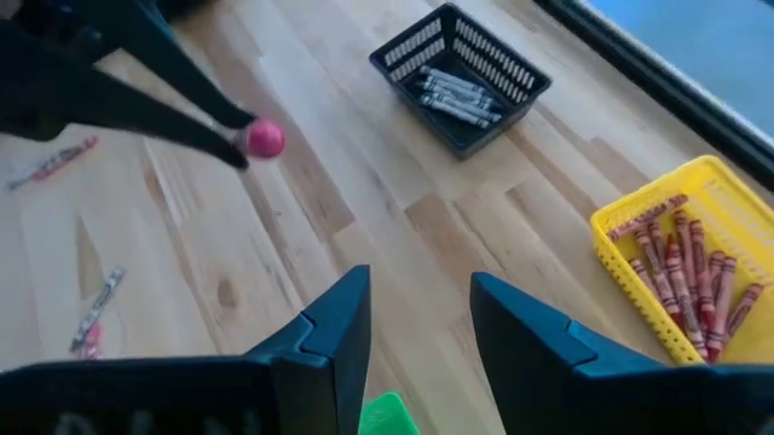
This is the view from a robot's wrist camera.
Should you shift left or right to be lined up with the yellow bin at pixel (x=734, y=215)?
right
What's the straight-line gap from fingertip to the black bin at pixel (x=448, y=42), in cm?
40
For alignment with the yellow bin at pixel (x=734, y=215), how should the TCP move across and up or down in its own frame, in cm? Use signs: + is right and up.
26, -5
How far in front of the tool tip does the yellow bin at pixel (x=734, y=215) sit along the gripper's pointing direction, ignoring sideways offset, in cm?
19
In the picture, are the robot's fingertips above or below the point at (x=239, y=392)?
above
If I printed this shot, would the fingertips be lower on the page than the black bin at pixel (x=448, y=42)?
yes
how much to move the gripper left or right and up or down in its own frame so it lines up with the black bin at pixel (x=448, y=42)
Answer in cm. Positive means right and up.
5, 9
